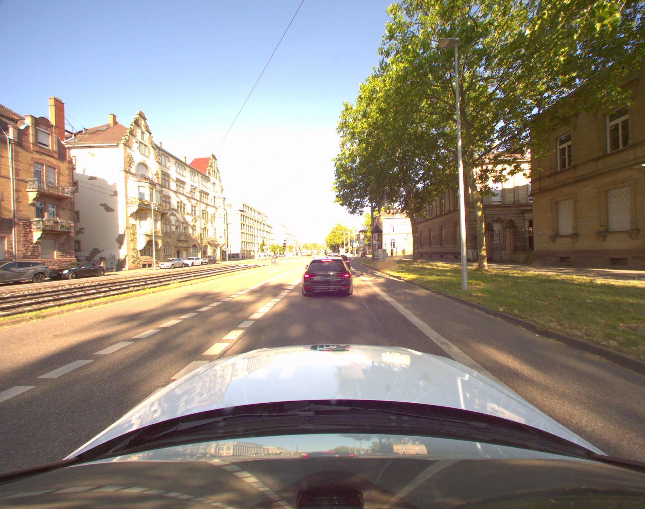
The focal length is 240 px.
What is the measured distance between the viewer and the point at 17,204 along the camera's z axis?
20.3m

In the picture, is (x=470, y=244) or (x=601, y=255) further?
(x=470, y=244)

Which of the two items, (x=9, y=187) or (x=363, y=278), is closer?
(x=363, y=278)

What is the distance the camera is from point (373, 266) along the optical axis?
77.4 feet

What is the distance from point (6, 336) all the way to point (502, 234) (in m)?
25.7

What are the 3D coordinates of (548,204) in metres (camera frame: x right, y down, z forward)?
(14.02, -3.04, 15.30)

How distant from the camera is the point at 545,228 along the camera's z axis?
15.5 m

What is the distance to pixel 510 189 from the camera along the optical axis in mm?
23753

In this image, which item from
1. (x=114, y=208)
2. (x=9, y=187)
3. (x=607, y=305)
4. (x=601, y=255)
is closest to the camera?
(x=607, y=305)

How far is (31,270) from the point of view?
17463 millimetres

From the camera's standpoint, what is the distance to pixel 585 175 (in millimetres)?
13017

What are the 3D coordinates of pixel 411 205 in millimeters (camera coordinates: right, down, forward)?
(8344, -4668, 23800)

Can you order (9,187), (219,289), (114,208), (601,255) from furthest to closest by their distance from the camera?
(114,208), (9,187), (601,255), (219,289)

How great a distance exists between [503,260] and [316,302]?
63.0ft

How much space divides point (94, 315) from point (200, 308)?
247cm

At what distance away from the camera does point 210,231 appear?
53.0 m

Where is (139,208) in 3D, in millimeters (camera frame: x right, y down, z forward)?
(-24846, -5853, 31914)

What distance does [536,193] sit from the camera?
16.0 meters

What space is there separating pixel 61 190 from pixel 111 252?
9.56 m

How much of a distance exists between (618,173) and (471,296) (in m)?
11.7

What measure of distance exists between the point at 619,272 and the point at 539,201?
755 centimetres

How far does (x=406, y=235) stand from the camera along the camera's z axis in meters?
66.5
